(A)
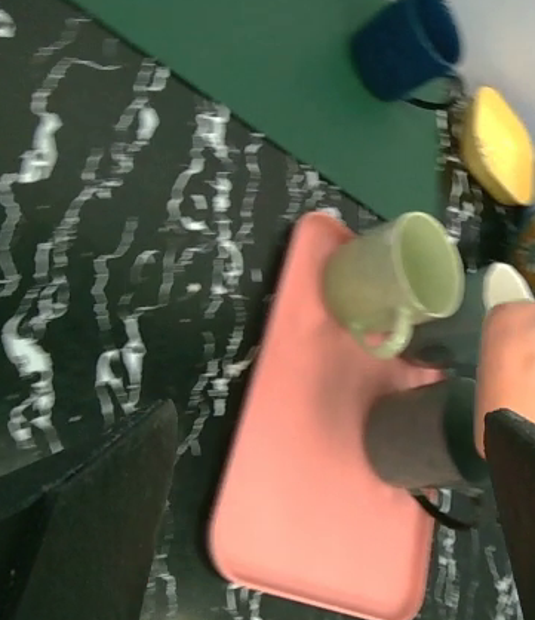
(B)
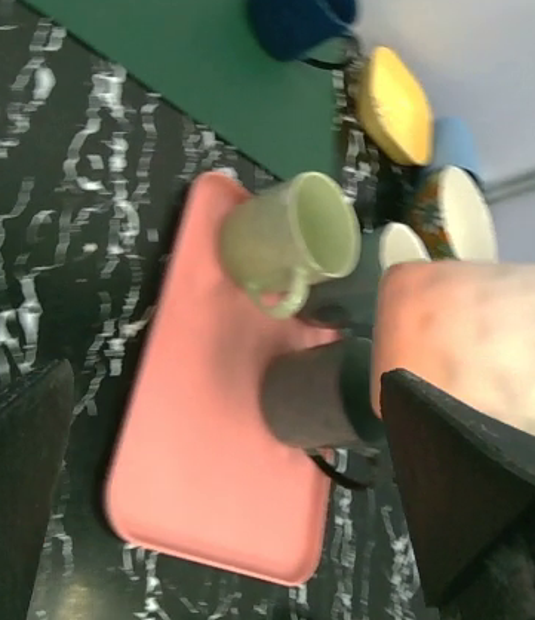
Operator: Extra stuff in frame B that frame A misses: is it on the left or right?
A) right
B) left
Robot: A) right
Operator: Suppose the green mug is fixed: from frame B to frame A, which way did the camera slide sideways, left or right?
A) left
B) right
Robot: A) left
